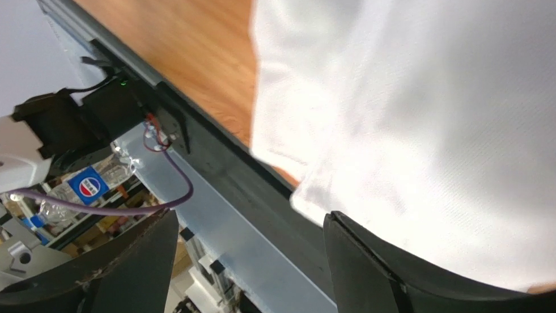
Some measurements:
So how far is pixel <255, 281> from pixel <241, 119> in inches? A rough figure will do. approx. 17in
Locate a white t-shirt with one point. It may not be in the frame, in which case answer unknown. <445, 94>
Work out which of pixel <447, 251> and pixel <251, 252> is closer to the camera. pixel <447, 251>
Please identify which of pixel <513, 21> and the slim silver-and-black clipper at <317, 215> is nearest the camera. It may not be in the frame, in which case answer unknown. unknown
